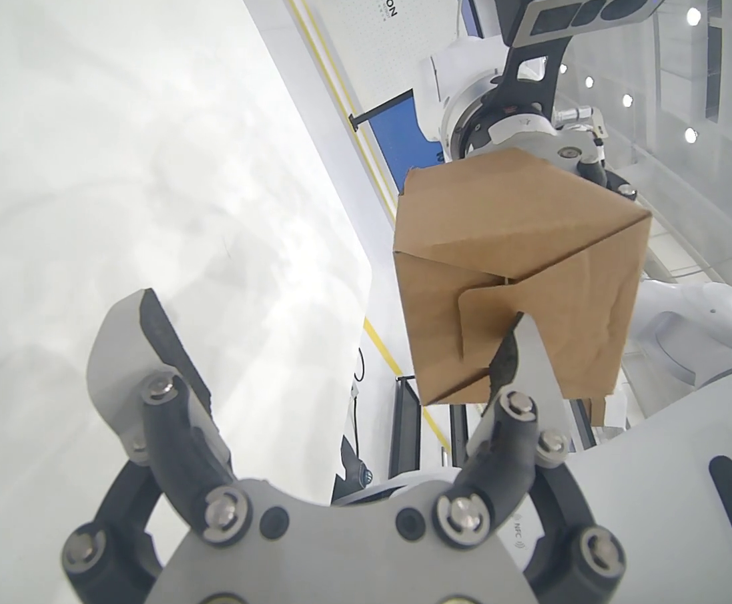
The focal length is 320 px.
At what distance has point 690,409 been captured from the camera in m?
0.340

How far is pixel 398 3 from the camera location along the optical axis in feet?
7.081

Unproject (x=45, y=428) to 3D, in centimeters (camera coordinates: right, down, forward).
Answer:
(-17.5, 6.9, 15.4)

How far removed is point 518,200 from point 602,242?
0.108 feet

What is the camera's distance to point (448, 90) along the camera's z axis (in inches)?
9.84

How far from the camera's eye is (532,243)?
0.109 metres

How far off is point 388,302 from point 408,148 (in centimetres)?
142.7

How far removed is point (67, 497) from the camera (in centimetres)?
15.5

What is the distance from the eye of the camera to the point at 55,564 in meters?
0.141

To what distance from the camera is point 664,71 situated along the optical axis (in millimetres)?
3872

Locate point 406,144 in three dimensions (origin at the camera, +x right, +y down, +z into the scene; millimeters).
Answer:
(366, -1413, 2850)

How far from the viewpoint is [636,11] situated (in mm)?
125

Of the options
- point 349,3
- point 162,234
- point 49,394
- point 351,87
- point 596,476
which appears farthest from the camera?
point 351,87

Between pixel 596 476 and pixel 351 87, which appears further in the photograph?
pixel 351 87

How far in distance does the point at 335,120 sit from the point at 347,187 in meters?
0.595

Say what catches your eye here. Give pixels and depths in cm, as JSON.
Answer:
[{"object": "end face instead", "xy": [539, 254], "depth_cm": 11.0}]

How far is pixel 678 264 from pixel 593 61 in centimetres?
343.6

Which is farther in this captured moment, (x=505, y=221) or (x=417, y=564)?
(x=505, y=221)
